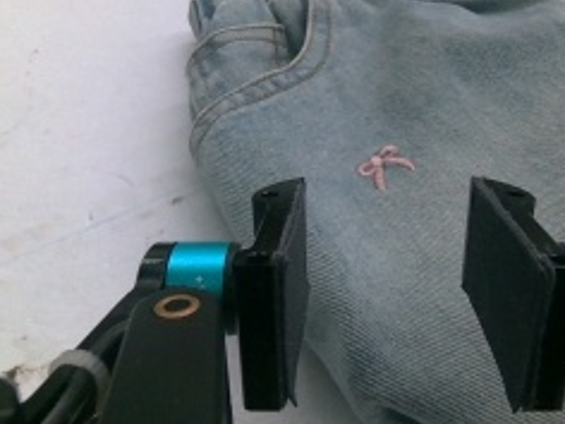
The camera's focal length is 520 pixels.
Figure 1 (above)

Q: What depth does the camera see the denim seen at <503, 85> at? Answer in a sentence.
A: The denim seen at <503, 85> has a depth from the camera of 0.189 m.
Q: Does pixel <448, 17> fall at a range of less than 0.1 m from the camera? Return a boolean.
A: False
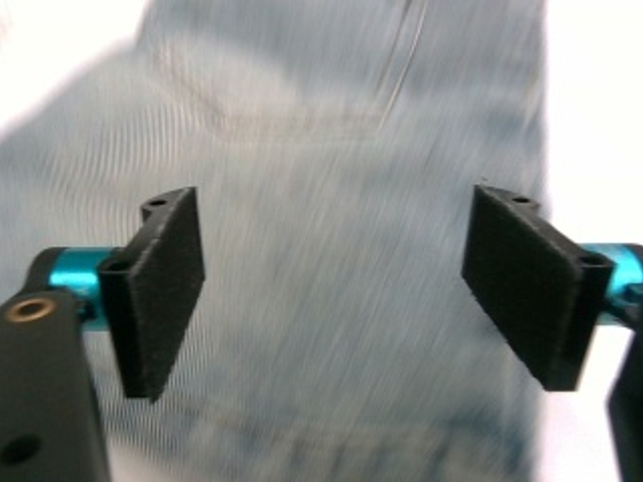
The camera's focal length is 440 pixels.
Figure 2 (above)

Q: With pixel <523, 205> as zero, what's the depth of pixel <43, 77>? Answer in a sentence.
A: Pixel <43, 77> is more remote from the camera than pixel <523, 205> by 0.124 m.
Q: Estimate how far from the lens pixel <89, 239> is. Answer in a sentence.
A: The range from the camera to pixel <89, 239> is 0.183 m.
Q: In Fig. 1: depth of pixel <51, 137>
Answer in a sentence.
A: Pixel <51, 137> lies at roughly 0.216 m from the camera.
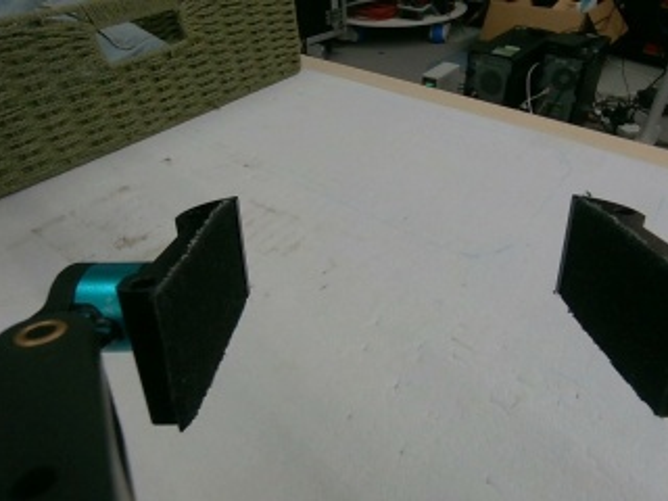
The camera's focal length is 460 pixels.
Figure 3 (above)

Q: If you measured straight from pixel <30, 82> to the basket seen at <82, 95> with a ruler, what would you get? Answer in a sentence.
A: As the crow flies, pixel <30, 82> to the basket seen at <82, 95> is 0.038 m.
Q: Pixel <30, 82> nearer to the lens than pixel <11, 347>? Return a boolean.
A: False
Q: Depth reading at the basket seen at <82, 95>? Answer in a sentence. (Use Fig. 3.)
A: The depth of the basket seen at <82, 95> is 0.407 m.
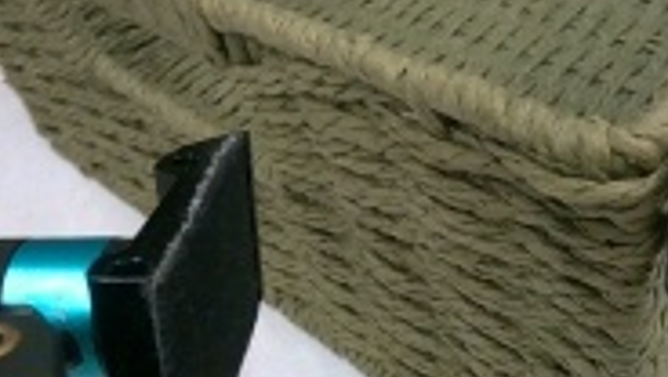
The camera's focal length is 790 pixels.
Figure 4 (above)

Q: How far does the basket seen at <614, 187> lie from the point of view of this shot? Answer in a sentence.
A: The range from the camera to the basket seen at <614, 187> is 0.093 m.
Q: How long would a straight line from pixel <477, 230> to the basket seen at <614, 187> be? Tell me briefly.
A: Straight-line distance, pixel <477, 230> to the basket seen at <614, 187>: 0.033 m.
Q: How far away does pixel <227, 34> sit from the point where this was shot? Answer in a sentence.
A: From the viewpoint of this photo, pixel <227, 34> is 0.150 m away.
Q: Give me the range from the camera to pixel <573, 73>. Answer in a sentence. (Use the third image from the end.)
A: From where the picture was taken, pixel <573, 73> is about 0.223 m away.
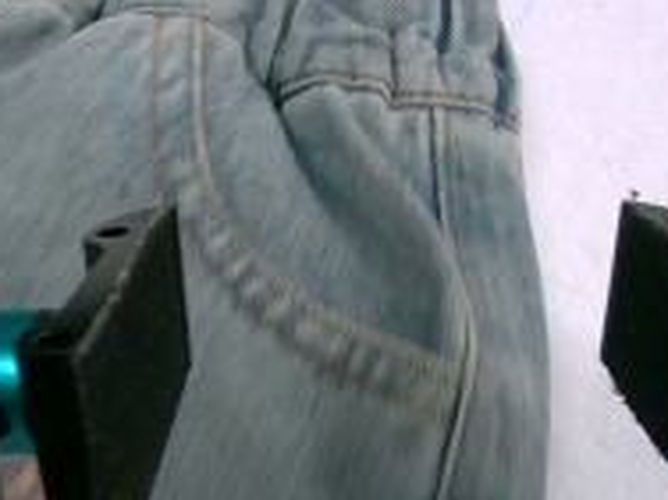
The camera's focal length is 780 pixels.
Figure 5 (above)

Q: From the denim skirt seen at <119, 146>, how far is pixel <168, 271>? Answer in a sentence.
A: Between the denim skirt seen at <119, 146> and pixel <168, 271>, the distance is 0.083 m.
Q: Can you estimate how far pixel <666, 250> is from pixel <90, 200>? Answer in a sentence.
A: As the crow flies, pixel <90, 200> to pixel <666, 250> is 0.118 m.
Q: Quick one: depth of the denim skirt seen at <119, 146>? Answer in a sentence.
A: From the lens, the denim skirt seen at <119, 146> is about 0.173 m away.
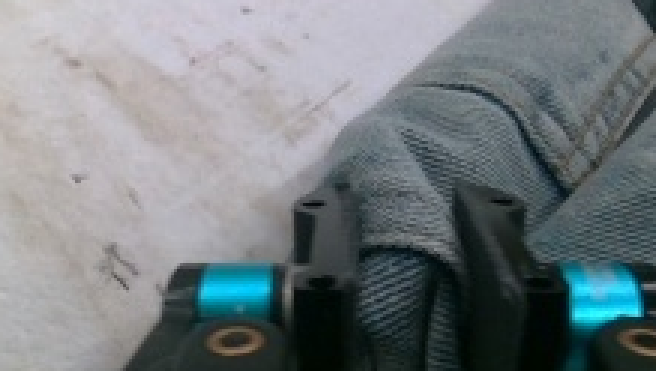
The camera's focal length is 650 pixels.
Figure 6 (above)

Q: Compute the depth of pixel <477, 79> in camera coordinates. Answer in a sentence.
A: The estimated depth of pixel <477, 79> from the camera is 0.140 m.
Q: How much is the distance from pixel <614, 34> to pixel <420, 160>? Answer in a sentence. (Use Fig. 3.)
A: Pixel <420, 160> lies at a distance from pixel <614, 34> of about 2.457 m.
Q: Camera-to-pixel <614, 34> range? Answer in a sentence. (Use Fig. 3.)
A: The camera is separated from pixel <614, 34> by 2.179 m.
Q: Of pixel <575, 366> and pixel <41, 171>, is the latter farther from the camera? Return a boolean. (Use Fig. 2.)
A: True
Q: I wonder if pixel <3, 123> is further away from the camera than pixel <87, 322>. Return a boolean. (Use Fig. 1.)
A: True
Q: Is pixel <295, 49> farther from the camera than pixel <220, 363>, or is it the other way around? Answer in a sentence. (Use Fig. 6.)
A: Between pixel <220, 363> and pixel <295, 49>, the one that lies farther from the camera is pixel <295, 49>.
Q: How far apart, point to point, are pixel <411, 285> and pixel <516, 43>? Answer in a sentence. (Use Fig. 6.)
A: The real-world distance between pixel <411, 285> and pixel <516, 43> is approximately 0.085 m.
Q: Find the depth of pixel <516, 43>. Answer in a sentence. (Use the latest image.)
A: Pixel <516, 43> has a depth from the camera of 0.159 m.
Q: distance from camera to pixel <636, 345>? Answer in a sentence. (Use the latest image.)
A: Pixel <636, 345> is at a depth of 0.072 m.
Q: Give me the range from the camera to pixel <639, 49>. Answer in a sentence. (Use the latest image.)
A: The photo places pixel <639, 49> at a depth of 0.170 m.
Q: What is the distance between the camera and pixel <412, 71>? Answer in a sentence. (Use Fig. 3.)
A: The photo places pixel <412, 71> at a depth of 2.391 m.
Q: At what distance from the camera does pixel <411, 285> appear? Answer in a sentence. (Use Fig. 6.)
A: Seen from the camera, pixel <411, 285> lies at a depth of 0.097 m.
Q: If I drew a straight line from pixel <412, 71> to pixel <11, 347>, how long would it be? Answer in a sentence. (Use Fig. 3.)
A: The vector from pixel <412, 71> to pixel <11, 347> has a length of 2.560 m.
